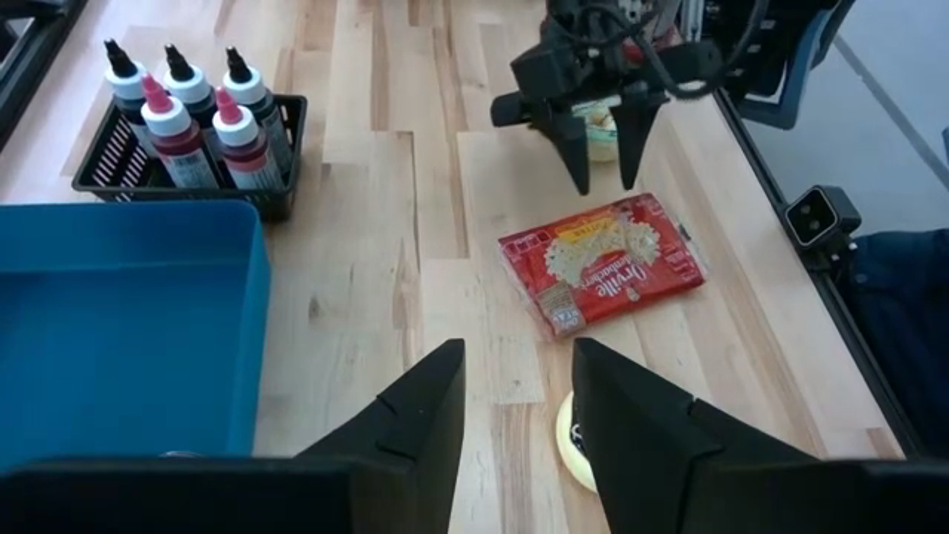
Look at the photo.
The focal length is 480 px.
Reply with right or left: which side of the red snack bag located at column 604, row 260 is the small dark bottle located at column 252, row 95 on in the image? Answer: left
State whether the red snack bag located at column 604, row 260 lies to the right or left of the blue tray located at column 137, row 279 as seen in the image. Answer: right
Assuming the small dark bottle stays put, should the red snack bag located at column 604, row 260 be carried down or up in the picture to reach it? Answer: up
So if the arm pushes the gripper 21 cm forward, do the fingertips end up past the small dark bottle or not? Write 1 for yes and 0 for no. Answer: 0
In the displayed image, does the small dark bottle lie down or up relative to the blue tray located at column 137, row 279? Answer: up
